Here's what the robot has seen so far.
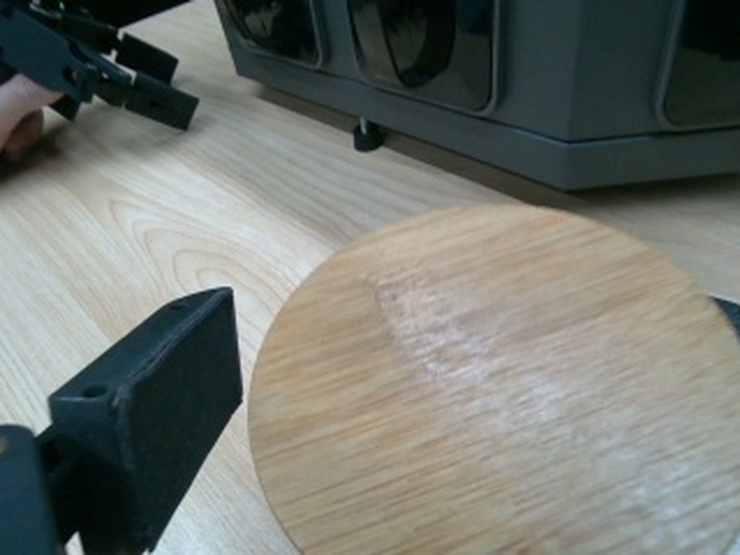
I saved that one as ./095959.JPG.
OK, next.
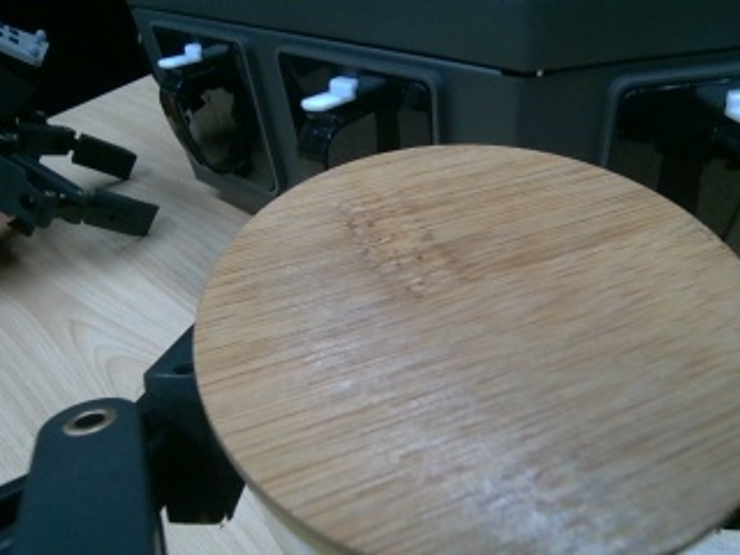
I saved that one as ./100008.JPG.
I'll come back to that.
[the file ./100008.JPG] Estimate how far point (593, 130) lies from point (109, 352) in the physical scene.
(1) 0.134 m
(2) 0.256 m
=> 2
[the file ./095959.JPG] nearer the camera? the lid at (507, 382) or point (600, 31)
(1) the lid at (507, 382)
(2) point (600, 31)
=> 1
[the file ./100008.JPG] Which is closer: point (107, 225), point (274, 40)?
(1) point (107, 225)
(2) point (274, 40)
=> 2
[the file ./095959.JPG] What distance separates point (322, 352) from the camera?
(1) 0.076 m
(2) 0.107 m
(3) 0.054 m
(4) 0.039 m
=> 1
